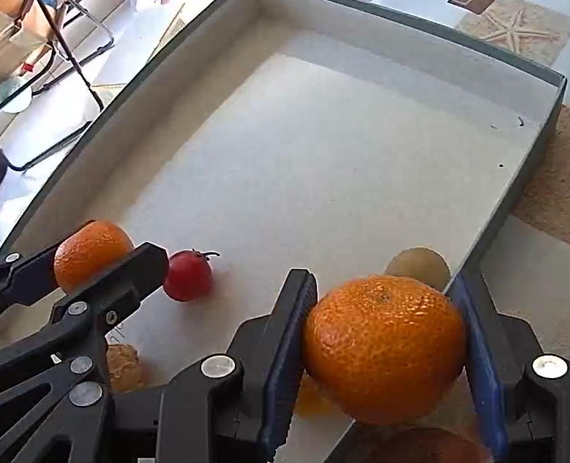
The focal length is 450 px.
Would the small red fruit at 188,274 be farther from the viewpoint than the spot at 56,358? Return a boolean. True
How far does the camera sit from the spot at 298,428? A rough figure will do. 0.17 metres
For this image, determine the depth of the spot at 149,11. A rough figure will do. 1.05 metres
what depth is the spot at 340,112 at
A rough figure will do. 0.22 metres
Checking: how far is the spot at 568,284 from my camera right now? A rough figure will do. 0.15 metres
